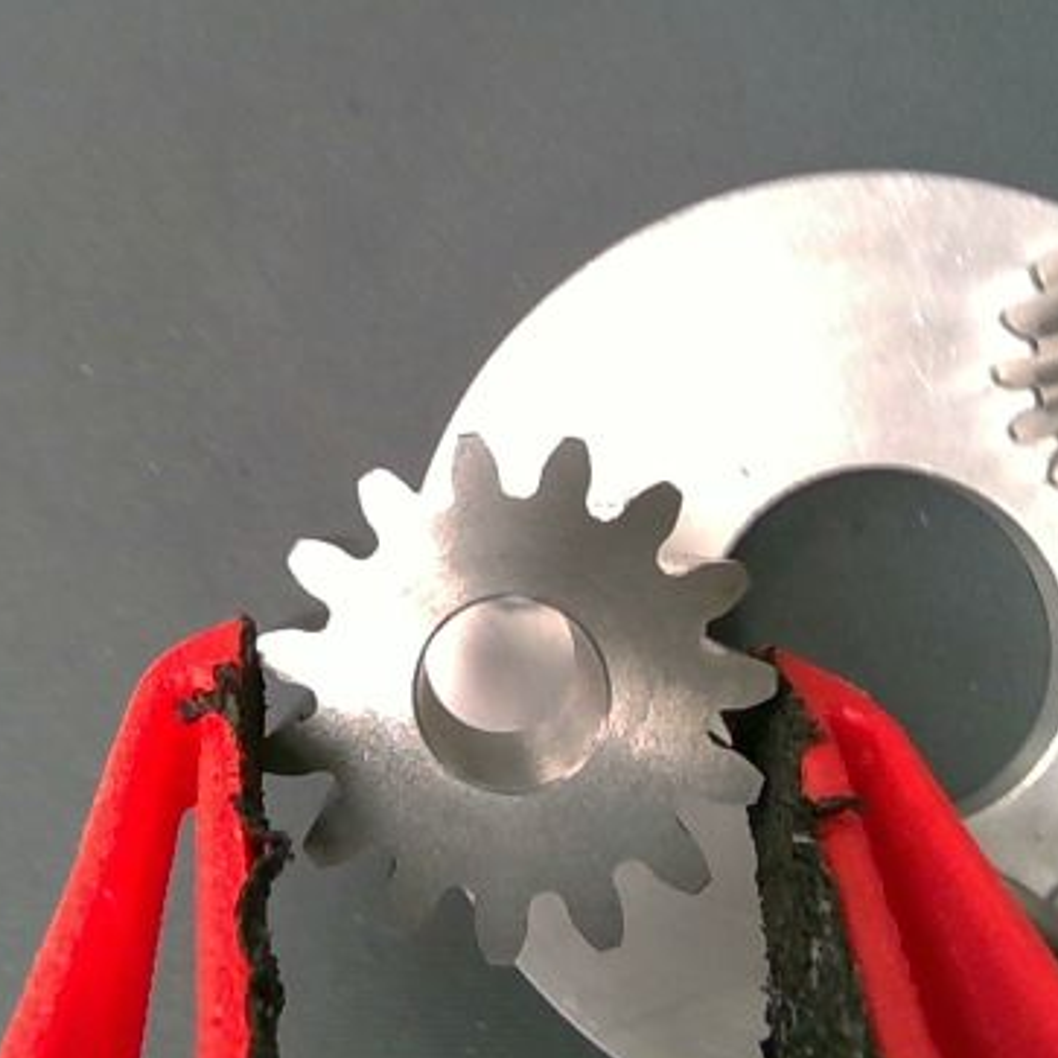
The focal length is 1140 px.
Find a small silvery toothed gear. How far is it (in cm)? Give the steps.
Location: (526, 692)
Edges: (304, 587), (737, 803)
Size in pixels = √((737 - 304)² + (803 - 587)²) = 484 px
True size ≈ 3.7 cm
Distance from the camera = focal length · true size / size in pixels = 1140 · 3.7 / 484 = 8.7 cm
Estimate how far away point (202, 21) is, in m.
0.180
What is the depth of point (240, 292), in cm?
17.5
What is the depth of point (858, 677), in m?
0.160
